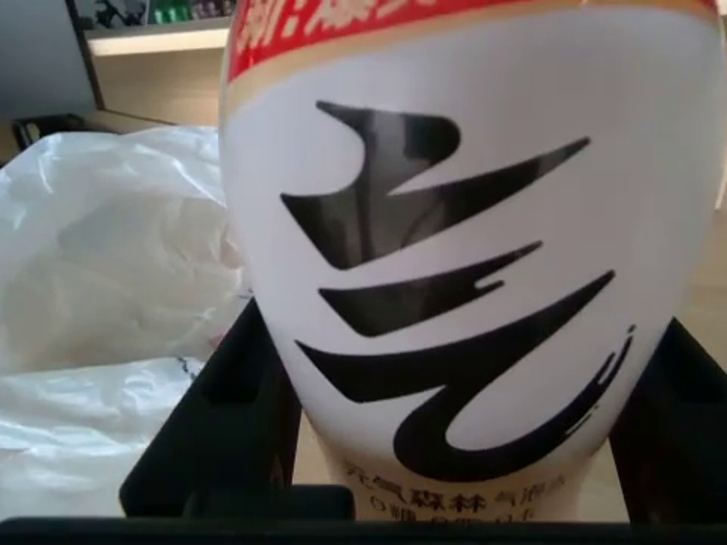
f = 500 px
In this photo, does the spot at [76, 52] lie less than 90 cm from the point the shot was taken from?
Yep

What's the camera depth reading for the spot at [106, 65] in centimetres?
80.8

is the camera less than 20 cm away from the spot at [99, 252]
Nope

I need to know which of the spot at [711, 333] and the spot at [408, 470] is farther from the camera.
spot at [711, 333]

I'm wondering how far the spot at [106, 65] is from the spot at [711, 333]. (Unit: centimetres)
88.1

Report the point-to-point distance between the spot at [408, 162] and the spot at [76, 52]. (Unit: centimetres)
74.3

